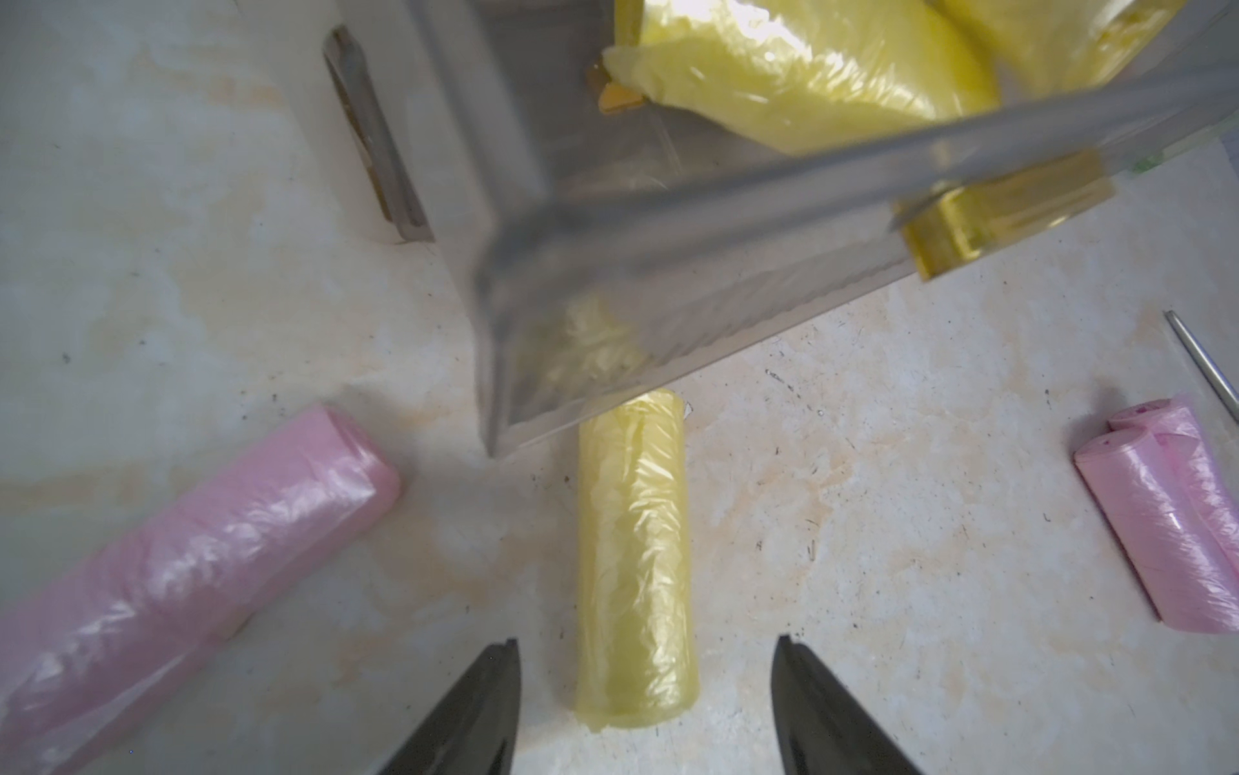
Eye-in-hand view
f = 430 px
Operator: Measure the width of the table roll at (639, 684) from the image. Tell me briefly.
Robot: My estimate is 3.6 centimeters.
